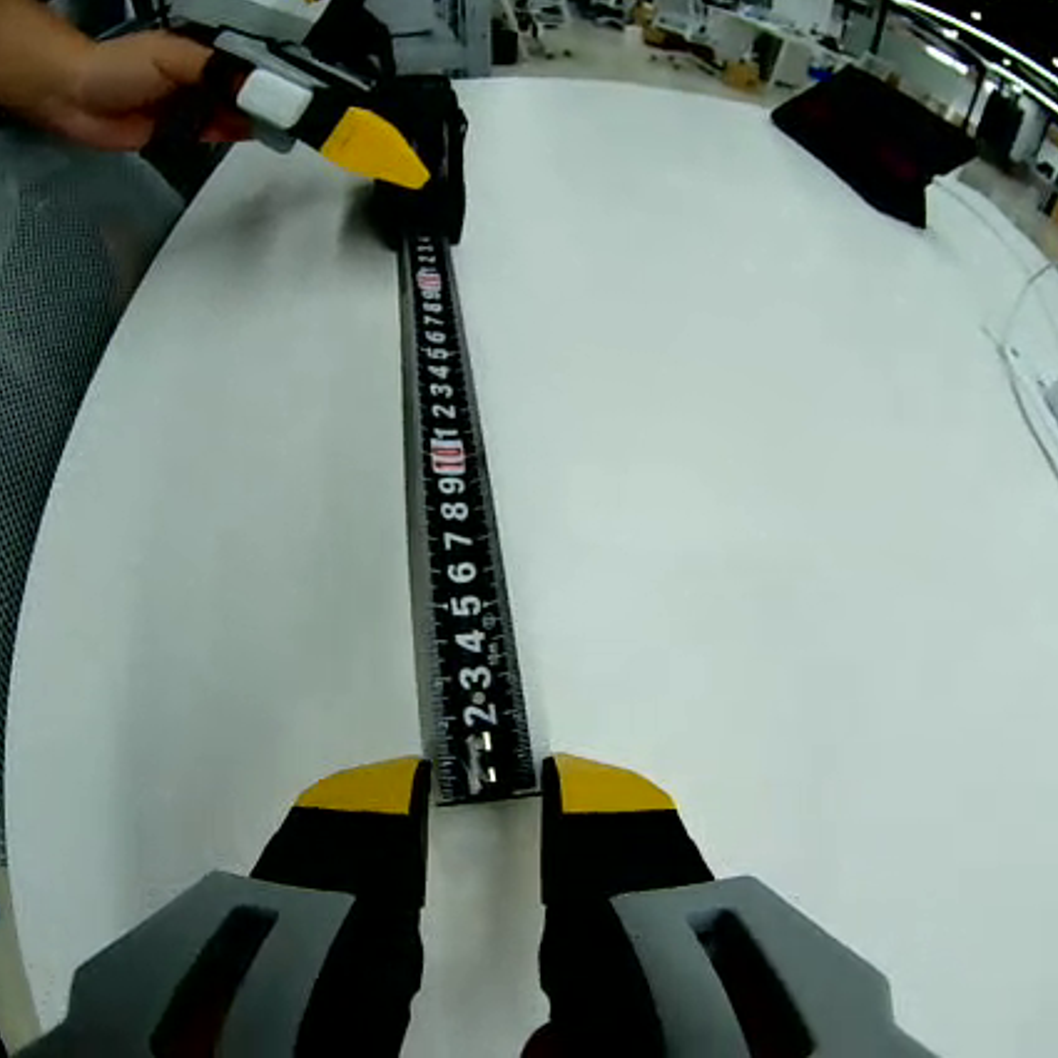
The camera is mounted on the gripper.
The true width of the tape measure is 2.7 cm.
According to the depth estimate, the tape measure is 12.3 cm from the camera.
